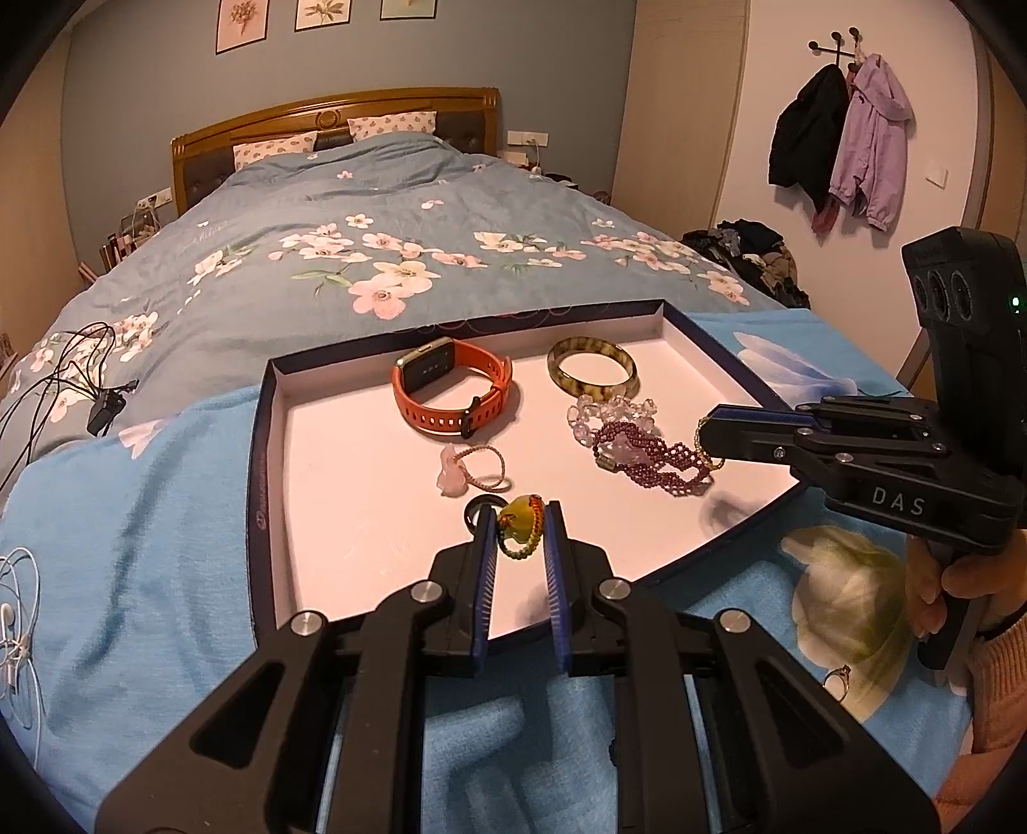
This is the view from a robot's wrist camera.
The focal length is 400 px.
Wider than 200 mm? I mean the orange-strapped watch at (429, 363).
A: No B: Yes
A

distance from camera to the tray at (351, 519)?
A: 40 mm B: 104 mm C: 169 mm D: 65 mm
C

